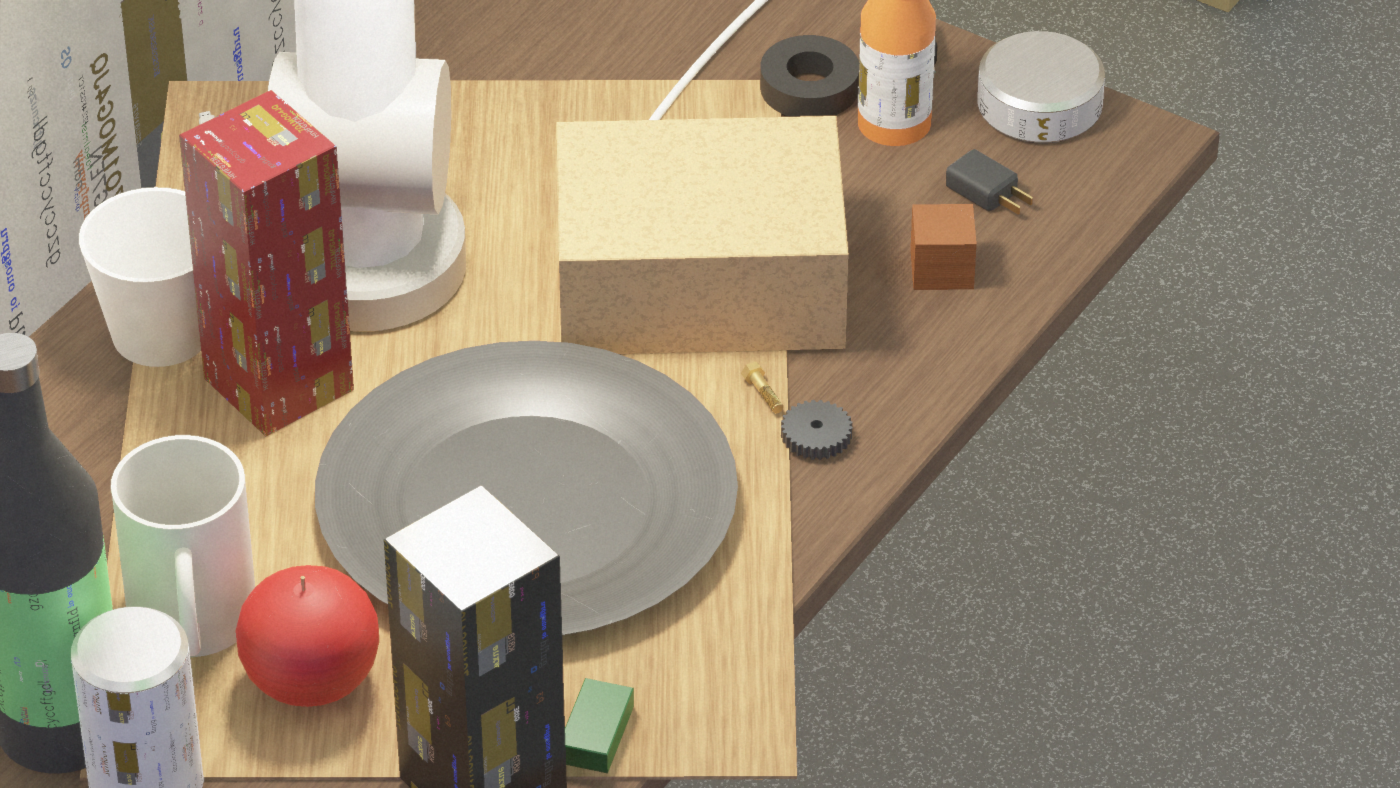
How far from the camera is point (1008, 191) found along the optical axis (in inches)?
118.94

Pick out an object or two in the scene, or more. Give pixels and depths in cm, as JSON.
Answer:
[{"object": "charger", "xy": [985, 182], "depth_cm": 301.3}, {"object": "mug", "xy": [185, 536], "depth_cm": 265.3}]

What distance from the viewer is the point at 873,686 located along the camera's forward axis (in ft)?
11.774

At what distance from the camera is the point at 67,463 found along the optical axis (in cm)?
253.2

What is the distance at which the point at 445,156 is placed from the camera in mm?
2918

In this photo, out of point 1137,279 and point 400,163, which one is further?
point 1137,279

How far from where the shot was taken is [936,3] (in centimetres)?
421.4

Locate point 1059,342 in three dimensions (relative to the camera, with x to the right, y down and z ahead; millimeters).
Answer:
(306, -44, 3879)

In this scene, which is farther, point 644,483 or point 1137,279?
point 1137,279

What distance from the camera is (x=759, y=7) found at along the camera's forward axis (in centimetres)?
317.0

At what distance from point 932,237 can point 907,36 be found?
15.0cm

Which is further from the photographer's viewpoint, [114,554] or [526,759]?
[114,554]

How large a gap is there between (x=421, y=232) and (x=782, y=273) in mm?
245

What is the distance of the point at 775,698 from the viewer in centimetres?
269.8

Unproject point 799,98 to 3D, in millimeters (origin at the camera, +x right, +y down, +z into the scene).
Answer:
(67, -200, 3073)

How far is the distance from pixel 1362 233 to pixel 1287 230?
0.214 feet

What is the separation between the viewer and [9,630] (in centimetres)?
257.6

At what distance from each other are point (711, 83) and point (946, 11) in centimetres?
112.3
